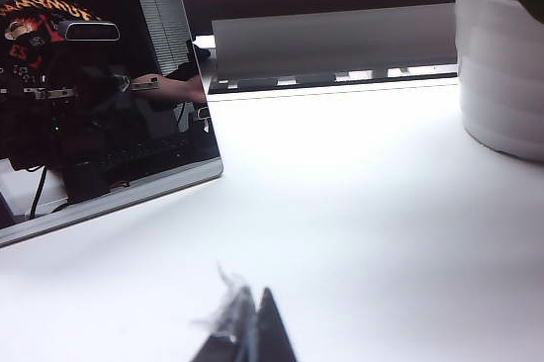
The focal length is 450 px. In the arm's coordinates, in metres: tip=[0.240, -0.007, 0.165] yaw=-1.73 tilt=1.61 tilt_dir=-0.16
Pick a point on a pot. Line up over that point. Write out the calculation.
Pot: at (525, 75)
Going straight down, the gripper lands: below the picture
Error right in the picture ≈ 0.163 m
Error up in the picture ≈ 0.230 m
Picture right, in the arm's axes = (cos(yaw), sin(yaw)) = (cos(-1.73), sin(-1.73)) = (-0.159, -0.987)
Picture up, in the arm's axes = (-sin(yaw), cos(yaw)) = (0.987, -0.159)
Move = error right × picture right + error up × picture up = 0.163 × (-0.159, -0.987) + 0.230 × (0.987, -0.159) = (0.201, -0.197) m
Goal = tip + move = (0.240, -0.007) + (0.201, -0.197) = (0.441, -0.204) m
Length of the move = √(0.201² + (-0.197)²) = 0.281 m
Lined up already (within 0.02 m)? 0.281 ≥ 0.02, so no
